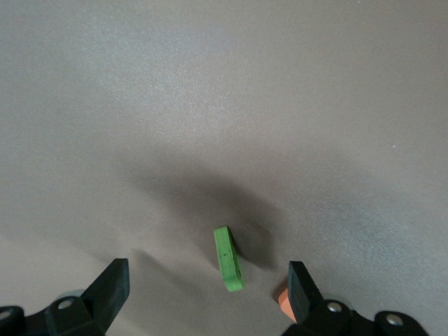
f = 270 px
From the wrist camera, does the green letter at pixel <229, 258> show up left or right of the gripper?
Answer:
Right
